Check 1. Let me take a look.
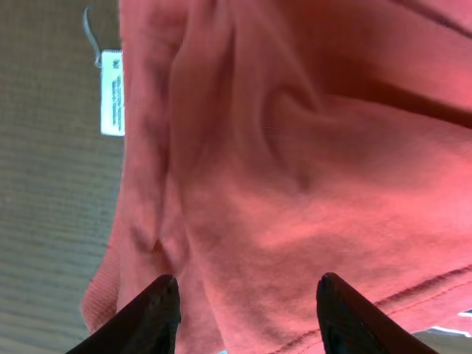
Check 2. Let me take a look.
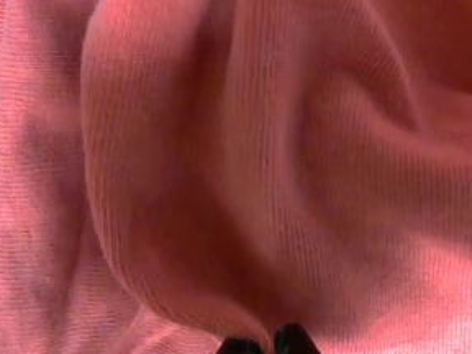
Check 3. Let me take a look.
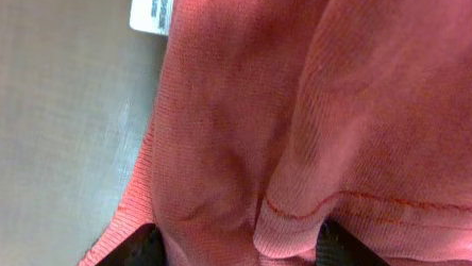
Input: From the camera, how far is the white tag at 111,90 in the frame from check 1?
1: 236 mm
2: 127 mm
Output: 2: 127 mm
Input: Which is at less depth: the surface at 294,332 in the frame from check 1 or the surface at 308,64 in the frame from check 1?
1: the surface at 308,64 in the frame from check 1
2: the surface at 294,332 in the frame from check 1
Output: 1: the surface at 308,64 in the frame from check 1
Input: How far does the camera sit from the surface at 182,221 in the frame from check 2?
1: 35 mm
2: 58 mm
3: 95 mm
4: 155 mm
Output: 3: 95 mm
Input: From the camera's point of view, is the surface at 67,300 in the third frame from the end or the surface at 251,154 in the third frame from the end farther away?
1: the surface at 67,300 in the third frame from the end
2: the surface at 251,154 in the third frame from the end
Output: 1: the surface at 67,300 in the third frame from the end
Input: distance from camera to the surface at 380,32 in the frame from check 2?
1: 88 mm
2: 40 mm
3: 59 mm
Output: 1: 88 mm
